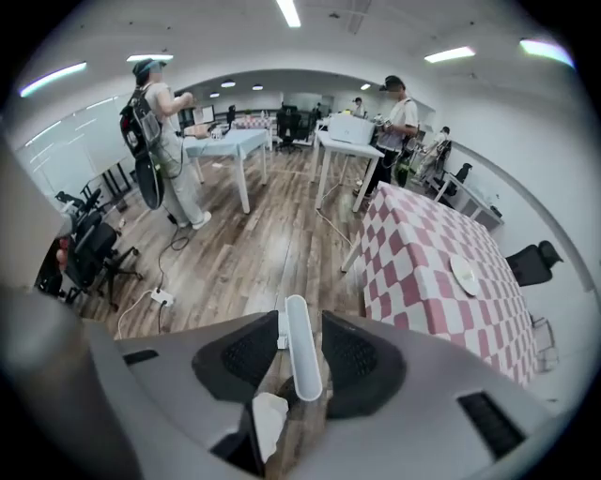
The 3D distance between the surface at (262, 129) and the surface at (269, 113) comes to 2.1 m.
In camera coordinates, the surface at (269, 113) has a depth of 2.6 m.
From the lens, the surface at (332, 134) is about 1.2 m away.
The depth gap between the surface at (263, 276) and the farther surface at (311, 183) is 1.0 m.
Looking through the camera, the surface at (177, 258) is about 1.1 m away.
